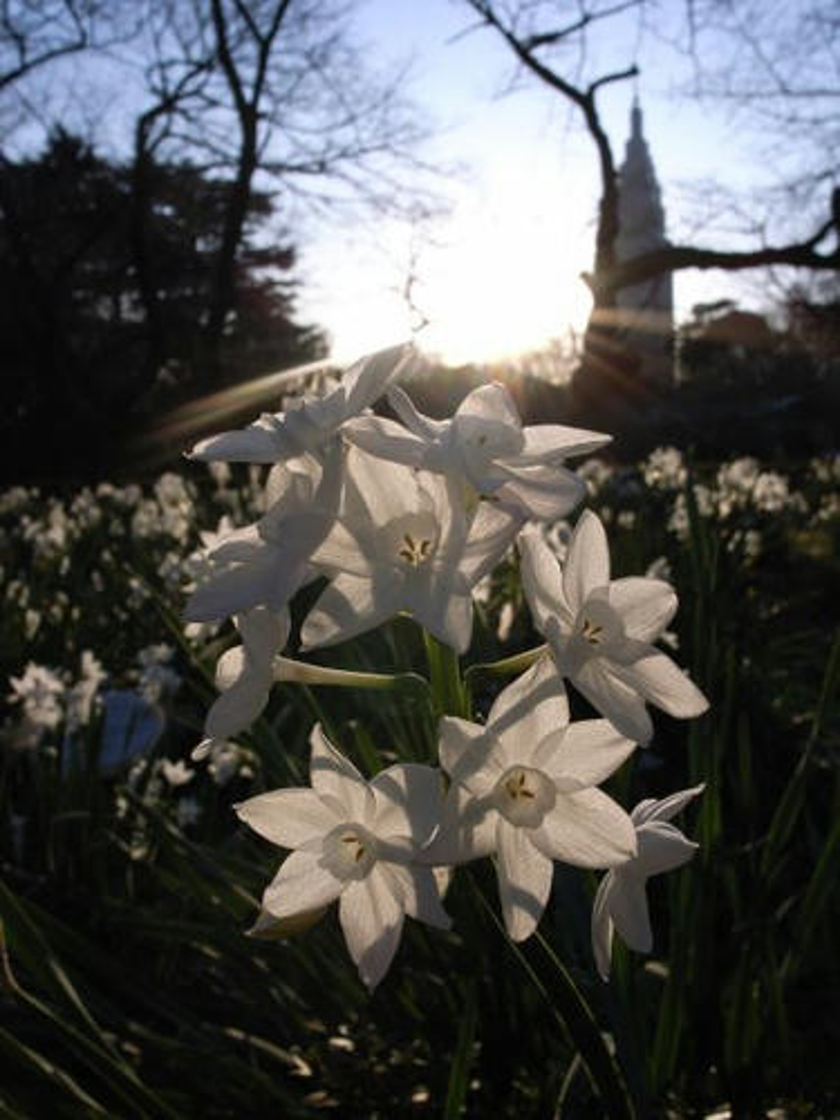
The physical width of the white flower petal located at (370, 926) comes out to 9 mm.
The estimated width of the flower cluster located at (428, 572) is 67 mm.
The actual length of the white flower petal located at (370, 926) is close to 17 mm.
